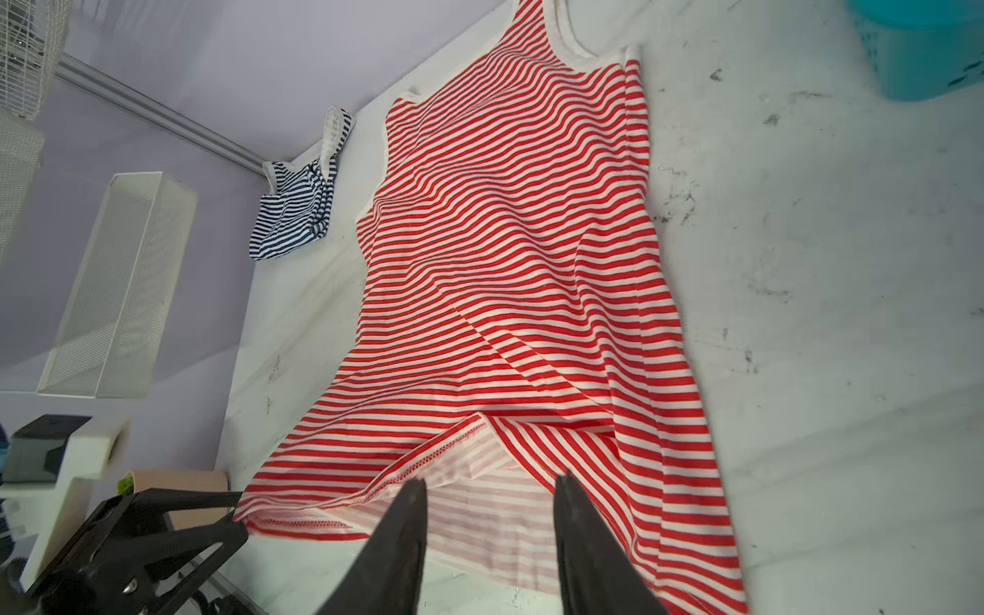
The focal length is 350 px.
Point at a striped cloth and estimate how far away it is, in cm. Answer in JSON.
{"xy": [514, 372], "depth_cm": 29.2}
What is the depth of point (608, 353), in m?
0.24
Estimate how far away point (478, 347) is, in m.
0.32
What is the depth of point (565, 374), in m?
0.26
